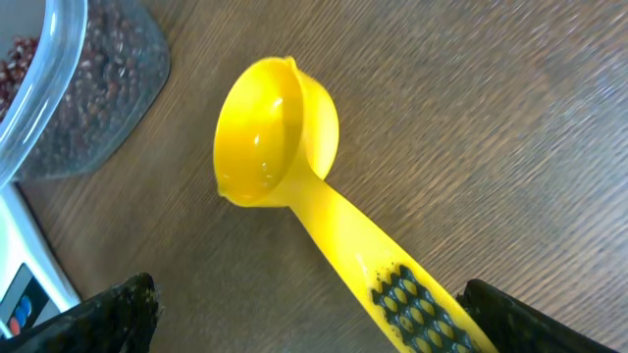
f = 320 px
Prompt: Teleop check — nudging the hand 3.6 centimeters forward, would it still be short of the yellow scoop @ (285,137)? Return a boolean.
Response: True

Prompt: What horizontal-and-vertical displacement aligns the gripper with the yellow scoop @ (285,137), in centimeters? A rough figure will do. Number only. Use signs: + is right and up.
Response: -1, +3

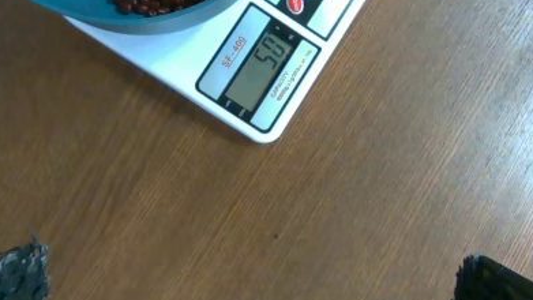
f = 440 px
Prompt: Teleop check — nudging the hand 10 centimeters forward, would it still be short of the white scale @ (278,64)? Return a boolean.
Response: True

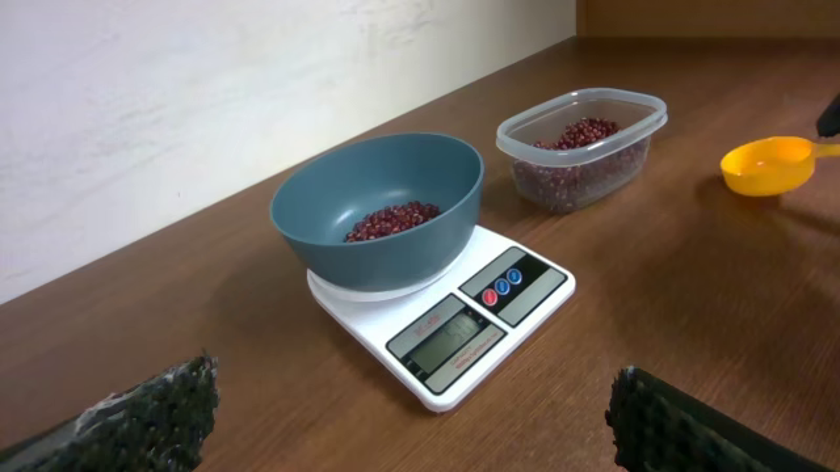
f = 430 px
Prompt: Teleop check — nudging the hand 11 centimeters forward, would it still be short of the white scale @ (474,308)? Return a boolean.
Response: True

